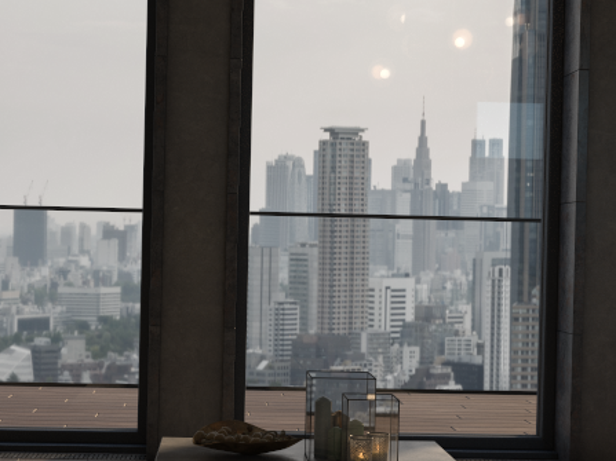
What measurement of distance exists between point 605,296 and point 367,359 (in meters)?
1.14

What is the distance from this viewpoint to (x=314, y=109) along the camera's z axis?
576 centimetres

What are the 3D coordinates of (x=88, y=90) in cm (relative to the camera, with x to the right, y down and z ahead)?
(-103, -66, 569)

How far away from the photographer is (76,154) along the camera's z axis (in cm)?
568

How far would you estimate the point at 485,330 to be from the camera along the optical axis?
581cm

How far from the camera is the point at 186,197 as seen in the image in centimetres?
545

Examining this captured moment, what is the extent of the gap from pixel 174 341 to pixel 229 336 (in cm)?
25

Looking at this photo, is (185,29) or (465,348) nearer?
(185,29)

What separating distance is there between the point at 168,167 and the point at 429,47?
1382 millimetres

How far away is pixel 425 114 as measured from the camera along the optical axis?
5.80 metres

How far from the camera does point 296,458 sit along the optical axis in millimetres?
3709

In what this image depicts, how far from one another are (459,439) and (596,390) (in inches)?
26.7

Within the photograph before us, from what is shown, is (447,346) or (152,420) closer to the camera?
(152,420)

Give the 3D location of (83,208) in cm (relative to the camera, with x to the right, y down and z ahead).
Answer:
(-105, -10, 568)

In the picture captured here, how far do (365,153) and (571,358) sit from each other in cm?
134

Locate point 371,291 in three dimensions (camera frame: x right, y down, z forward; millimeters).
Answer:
(300, 288, 5774)

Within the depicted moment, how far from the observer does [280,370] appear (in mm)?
5737

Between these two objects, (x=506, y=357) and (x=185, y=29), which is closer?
(x=185, y=29)

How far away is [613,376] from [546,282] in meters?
0.54

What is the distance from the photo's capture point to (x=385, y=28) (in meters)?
5.79

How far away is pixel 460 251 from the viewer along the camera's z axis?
5.81m
